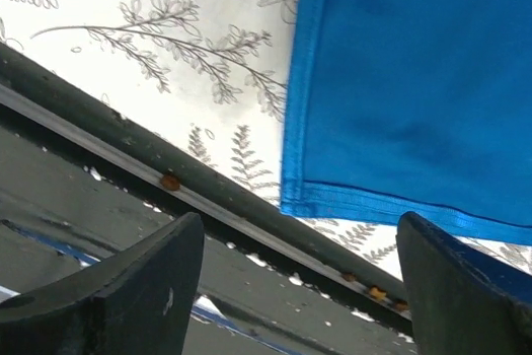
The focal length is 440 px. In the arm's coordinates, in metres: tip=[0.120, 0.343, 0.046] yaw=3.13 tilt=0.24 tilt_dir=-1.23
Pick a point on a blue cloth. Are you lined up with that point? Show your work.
Blue cloth: at (508, 102)
Where the gripper would land: (308, 155)
Error right in the image ~ 0.074 m
Error up in the image ~ 0.027 m
Image right, in the arm's axes = (cos(yaw), sin(yaw)) = (cos(3.13), sin(3.13)) = (-1.000, 0.012)
Image up, in the arm's axes = (-sin(yaw), cos(yaw)) = (-0.012, -1.000)
Move = error right * image right + error up * image up = 0.074 * (-1.000, 0.012) + 0.027 * (-0.012, -1.000) = (-0.074, -0.026) m
New position = tip + move = (0.120, 0.343) + (-0.074, -0.026) = (0.046, 0.317) m
Length of the move = sqrt((-0.074)**2 + (-0.026)**2) = 0.078 m
Lined up (within 0.02 m)? 0.078 >= 0.02, so no
